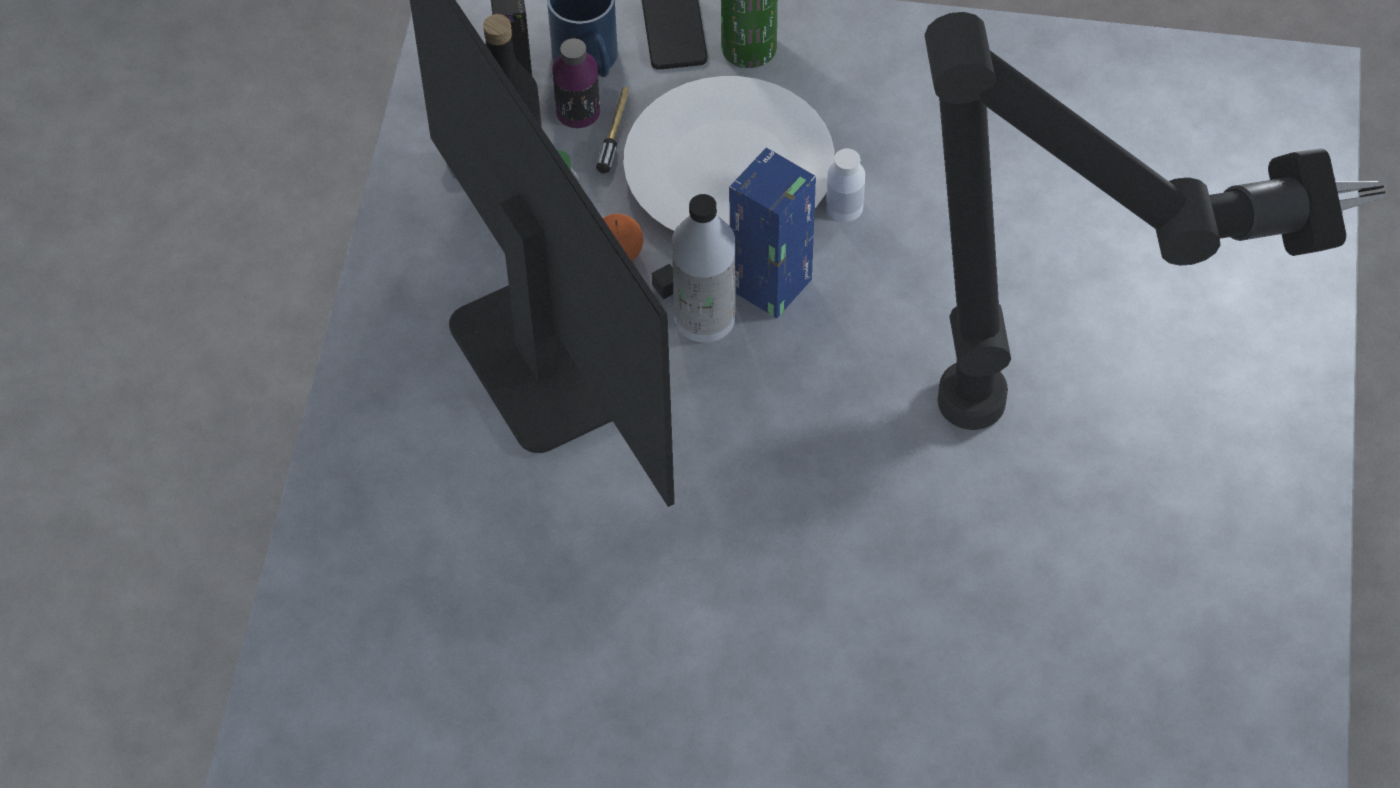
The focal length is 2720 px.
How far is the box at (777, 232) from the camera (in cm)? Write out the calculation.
Real size ≈ 9.2 cm
Edge pixels: (733, 231), (813, 234)
Apparent size = sqrt((813 - 733)^2 + (234 - 231)^2) = 80 px
Depth = focal length * real size / apparent size = 2720 * 9.2 / 80 = 312.8 cm
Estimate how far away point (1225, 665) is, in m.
2.870
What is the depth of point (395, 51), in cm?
438.6
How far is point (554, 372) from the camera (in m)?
3.066
